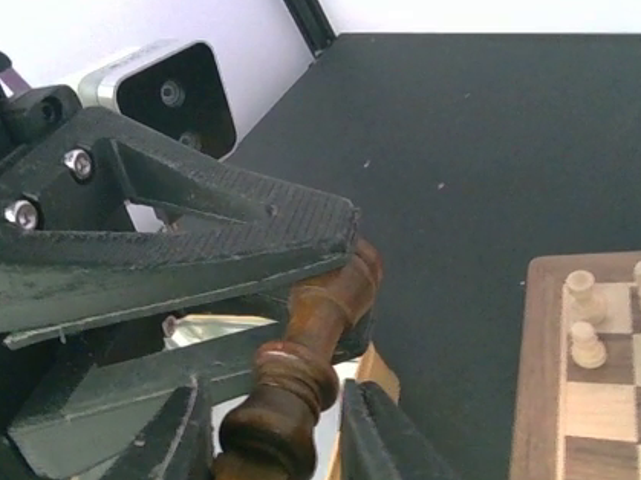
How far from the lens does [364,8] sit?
29.17 inches

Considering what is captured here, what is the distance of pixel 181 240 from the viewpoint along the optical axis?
4.16 inches

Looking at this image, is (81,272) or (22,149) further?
(22,149)

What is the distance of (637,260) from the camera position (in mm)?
356

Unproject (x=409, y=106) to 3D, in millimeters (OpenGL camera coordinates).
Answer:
(86, 132, -594)

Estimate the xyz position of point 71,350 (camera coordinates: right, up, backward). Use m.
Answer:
(-0.056, -0.025, -0.132)

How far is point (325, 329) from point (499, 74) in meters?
0.520

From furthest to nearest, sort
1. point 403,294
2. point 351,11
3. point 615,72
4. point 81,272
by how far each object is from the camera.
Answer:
1. point 351,11
2. point 615,72
3. point 403,294
4. point 81,272

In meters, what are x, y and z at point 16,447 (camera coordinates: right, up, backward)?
(-0.065, -0.045, -0.124)

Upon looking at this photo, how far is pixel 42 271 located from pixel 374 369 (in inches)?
11.15

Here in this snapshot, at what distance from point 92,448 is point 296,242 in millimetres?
64

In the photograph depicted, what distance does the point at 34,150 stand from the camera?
0.127 m

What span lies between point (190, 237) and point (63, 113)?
6.2 cm

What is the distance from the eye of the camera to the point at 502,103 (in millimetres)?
535

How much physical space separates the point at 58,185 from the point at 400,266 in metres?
0.362

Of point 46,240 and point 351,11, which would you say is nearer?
point 46,240

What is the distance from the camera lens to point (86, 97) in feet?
0.574

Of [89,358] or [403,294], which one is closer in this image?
[89,358]

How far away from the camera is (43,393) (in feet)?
0.410

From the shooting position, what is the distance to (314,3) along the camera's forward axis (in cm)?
77.4

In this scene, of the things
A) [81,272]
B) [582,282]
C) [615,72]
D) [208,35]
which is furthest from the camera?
[208,35]

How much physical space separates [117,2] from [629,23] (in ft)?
1.648

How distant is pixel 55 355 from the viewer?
0.433 feet
